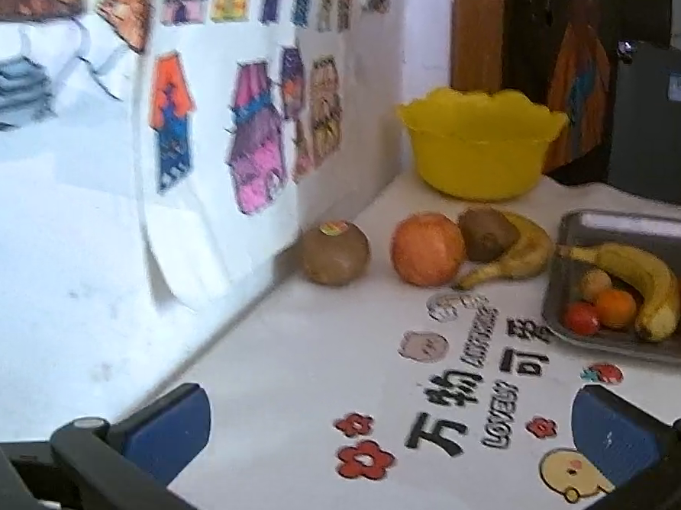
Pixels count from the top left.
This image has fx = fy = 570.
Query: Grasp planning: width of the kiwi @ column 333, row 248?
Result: 5.8 centimeters
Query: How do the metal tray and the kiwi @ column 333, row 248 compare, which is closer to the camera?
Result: The kiwi
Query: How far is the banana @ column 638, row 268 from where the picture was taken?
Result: 46.8 centimeters
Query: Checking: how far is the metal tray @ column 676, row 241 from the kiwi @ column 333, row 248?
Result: 38.8 centimeters
